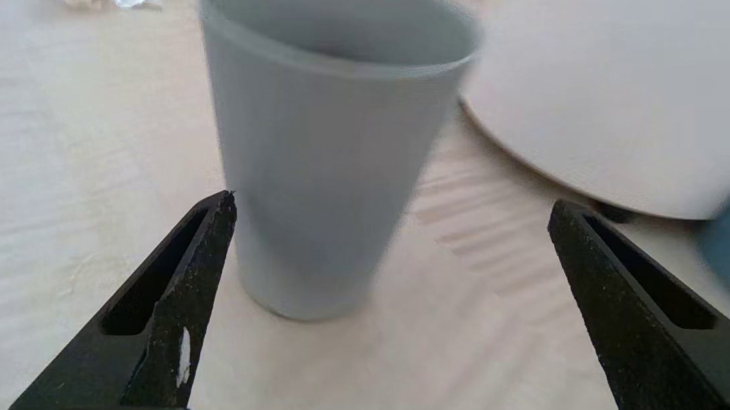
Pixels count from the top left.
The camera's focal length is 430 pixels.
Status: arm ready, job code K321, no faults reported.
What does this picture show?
A plain grey tapered cup stands on a pale surface between the two black fingers of a gripper.
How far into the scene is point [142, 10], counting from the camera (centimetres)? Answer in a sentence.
The camera sees point [142, 10] at a depth of 36.5 cm.
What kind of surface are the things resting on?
A pale, light wood-look surface
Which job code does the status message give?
K321
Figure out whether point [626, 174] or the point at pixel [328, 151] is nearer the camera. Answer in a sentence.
Between the point at pixel [328, 151] and point [626, 174], the one closer to the camera is the point at pixel [328, 151].
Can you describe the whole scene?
Two black gripper fingers reach in from the lower corners, with a grey, open-topped tapered container standing between them on a pale surface. Behind it on the right is part of a large, light-coloured round disc, with a bit of something blue at the right edge. A few small pale bits are visible at the top left.
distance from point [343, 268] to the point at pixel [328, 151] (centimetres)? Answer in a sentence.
Point [343, 268] and the point at pixel [328, 151] are 5.5 cm apart.
